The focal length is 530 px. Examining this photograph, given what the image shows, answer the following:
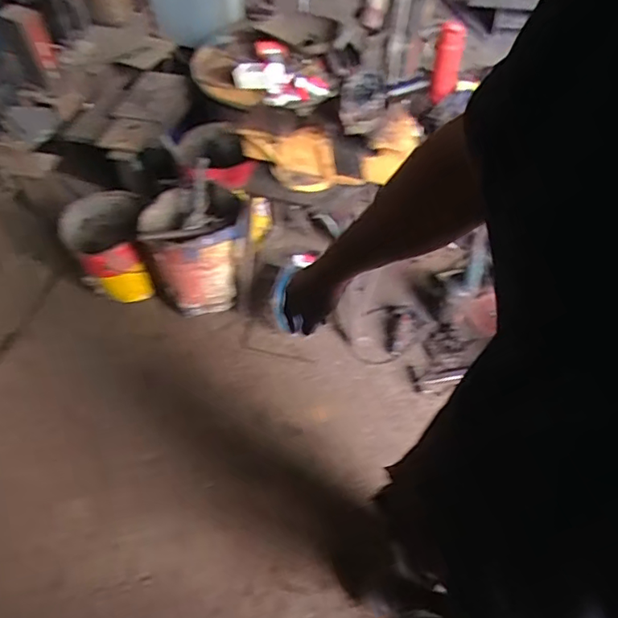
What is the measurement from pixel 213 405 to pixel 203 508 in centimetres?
29.1

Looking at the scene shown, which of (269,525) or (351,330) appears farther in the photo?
(351,330)

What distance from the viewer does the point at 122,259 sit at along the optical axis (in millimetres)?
1601

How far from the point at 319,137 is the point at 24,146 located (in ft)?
3.64

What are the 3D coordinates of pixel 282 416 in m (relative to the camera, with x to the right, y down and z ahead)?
(-0.078, 0.311, 1.519)

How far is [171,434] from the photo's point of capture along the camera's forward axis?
1.49m

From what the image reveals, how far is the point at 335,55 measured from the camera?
1.85 metres

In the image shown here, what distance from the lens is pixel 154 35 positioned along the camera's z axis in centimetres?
207.0

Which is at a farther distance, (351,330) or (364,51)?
(364,51)

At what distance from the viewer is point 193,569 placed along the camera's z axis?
1.27m

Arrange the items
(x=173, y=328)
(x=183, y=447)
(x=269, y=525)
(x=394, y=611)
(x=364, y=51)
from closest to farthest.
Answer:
(x=394, y=611) → (x=269, y=525) → (x=183, y=447) → (x=173, y=328) → (x=364, y=51)

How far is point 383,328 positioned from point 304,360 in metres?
0.28

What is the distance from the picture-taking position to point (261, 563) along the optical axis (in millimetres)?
1287

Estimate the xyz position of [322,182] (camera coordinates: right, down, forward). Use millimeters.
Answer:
(34, -327, 1388)

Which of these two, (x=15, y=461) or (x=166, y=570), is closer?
(x=166, y=570)

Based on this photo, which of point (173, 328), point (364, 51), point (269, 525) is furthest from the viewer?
point (364, 51)

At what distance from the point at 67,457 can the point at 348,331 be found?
35.51 inches

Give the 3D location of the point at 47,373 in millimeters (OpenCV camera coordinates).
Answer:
(-786, 195, 1578)

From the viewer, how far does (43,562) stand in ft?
4.19

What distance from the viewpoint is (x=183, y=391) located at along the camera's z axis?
1.55m

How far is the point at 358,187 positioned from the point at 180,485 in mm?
915

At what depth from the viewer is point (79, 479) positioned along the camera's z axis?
139.8 centimetres

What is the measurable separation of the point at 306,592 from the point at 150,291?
1.03m
